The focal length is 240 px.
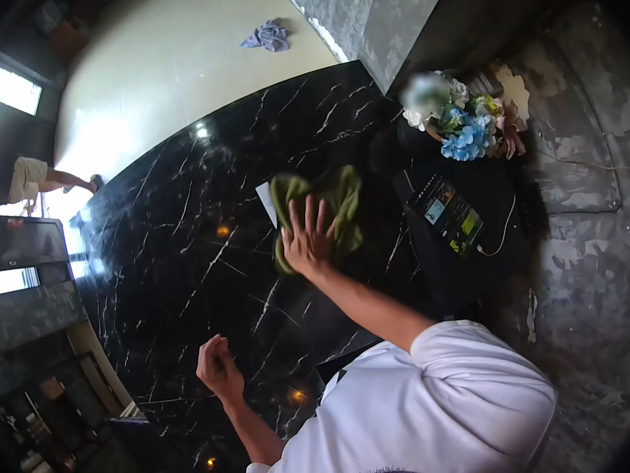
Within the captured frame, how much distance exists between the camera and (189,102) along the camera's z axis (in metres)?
1.438

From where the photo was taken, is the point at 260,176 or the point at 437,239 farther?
the point at 260,176

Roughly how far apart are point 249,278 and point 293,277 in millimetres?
111

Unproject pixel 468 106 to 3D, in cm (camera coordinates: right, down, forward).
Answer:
(36.5, -30.8, 42.8)

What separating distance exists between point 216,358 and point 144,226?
46.9cm

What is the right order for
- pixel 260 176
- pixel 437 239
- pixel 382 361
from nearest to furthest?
1. pixel 382 361
2. pixel 437 239
3. pixel 260 176

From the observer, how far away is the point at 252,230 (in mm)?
586

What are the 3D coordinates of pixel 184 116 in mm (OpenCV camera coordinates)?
(-928, -863, 1397)

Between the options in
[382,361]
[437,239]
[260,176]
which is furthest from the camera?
[260,176]

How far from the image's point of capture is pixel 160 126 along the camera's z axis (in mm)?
1379

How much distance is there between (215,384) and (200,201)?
448mm

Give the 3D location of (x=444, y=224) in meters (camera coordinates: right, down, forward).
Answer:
(0.289, -0.027, 0.487)

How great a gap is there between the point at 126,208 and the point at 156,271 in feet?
0.753

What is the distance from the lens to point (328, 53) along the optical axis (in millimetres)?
1503

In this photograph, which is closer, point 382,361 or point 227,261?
point 382,361

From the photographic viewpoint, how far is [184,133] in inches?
23.16

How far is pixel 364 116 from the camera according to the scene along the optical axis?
1.970 ft

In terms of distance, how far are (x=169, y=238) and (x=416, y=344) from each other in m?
0.638

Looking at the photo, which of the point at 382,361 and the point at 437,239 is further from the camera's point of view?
the point at 437,239

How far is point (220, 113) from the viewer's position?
1.948ft

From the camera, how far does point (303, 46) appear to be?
1536 mm

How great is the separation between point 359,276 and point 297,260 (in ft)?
0.539

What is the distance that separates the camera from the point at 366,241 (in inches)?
23.19
